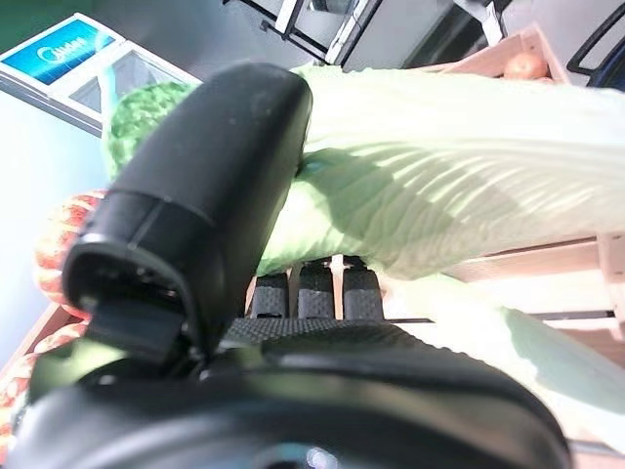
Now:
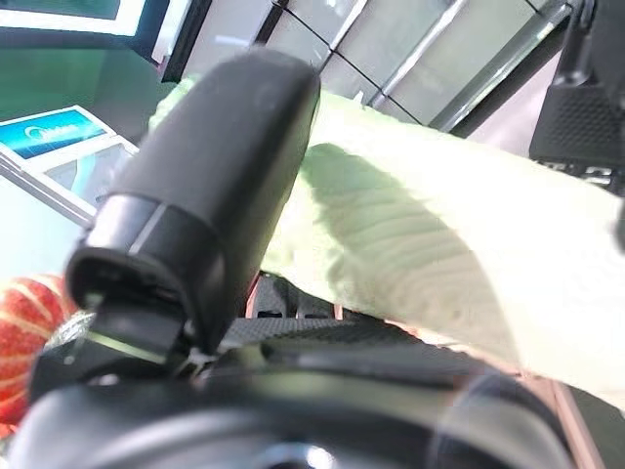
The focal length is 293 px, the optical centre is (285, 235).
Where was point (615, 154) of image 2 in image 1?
out of view
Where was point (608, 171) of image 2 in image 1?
out of view
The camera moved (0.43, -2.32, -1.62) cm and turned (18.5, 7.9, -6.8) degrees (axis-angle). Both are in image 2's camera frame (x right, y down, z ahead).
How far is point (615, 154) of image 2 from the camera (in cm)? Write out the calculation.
Match in image 1: out of view, so can't triangulate
Depth ≈ 14.6 cm
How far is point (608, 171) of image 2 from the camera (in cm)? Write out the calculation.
Match in image 1: out of view, so can't triangulate
Depth ≈ 15.2 cm
